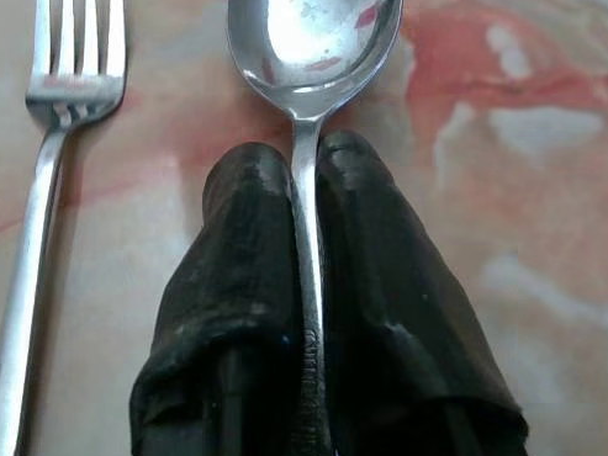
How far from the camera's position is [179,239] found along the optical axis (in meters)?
0.107

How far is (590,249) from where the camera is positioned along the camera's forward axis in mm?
122

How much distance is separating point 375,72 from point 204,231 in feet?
0.228

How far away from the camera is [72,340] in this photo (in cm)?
9.2

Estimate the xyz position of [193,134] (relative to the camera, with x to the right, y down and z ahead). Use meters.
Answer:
(-0.028, -0.023, 0.123)

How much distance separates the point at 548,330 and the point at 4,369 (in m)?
0.108

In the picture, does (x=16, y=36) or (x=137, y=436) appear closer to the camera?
(x=137, y=436)

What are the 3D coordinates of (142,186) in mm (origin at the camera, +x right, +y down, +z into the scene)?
(-37, -9, 113)

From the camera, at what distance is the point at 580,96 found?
0.500ft

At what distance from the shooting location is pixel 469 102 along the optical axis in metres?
0.144

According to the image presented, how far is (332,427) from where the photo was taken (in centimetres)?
7.4

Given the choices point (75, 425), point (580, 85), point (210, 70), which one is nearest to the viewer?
point (75, 425)

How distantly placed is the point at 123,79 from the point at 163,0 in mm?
36

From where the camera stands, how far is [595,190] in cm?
13.2

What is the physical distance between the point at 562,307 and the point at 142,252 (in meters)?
0.093

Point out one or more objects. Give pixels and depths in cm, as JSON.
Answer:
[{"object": "spoon", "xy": [312, 4], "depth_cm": 13.0}]

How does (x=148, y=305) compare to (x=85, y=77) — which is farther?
(x=85, y=77)

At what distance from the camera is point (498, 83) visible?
0.151 metres
